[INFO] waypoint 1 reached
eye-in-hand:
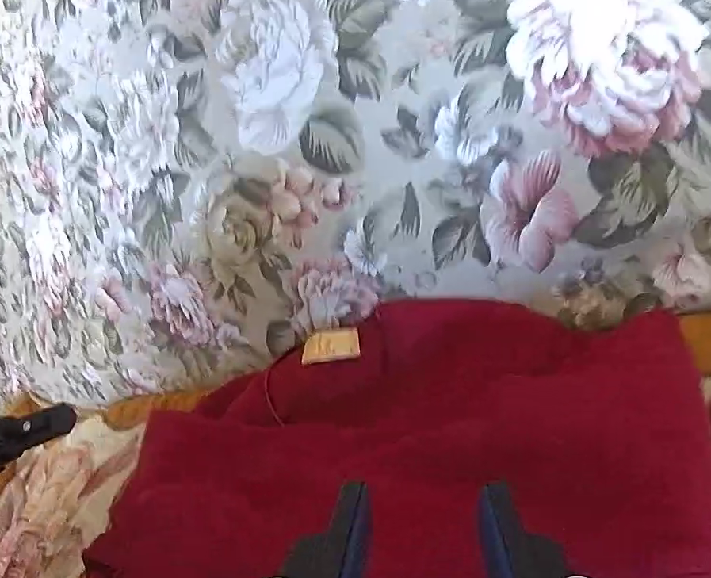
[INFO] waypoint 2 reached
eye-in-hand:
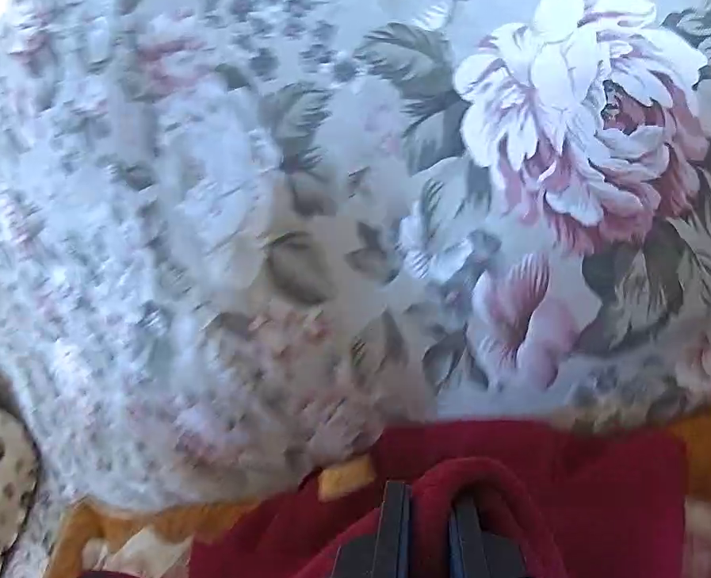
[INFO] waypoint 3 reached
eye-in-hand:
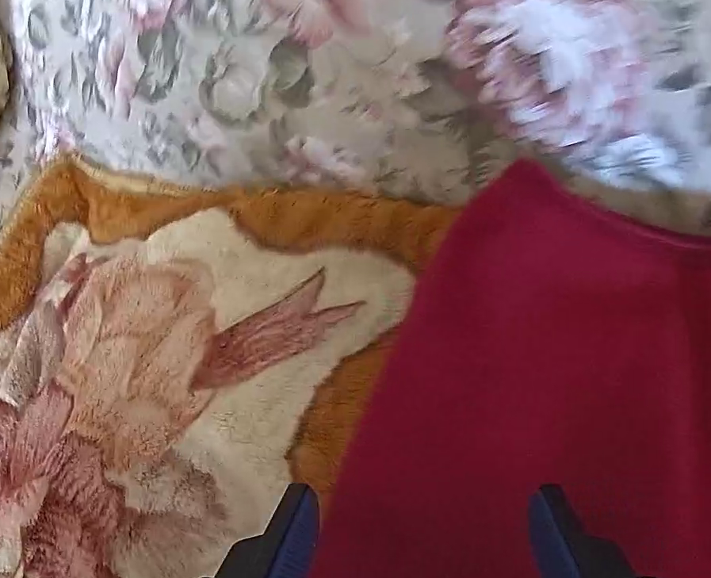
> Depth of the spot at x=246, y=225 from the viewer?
About 28.7 cm.
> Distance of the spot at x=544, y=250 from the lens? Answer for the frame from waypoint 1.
About 27.8 cm.
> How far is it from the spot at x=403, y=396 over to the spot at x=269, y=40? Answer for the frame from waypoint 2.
About 23.2 cm.
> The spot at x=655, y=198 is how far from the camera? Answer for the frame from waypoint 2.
About 18.6 cm.
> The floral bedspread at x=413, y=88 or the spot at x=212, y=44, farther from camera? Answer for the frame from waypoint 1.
The spot at x=212, y=44.
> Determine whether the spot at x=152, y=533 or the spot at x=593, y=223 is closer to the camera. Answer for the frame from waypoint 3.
The spot at x=593, y=223.
